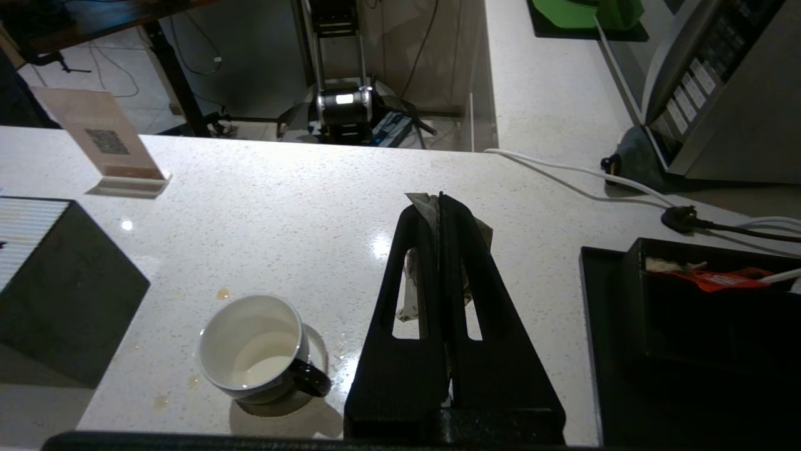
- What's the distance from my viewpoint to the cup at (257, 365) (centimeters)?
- 41.7cm
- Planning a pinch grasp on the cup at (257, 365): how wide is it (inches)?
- 3.7in
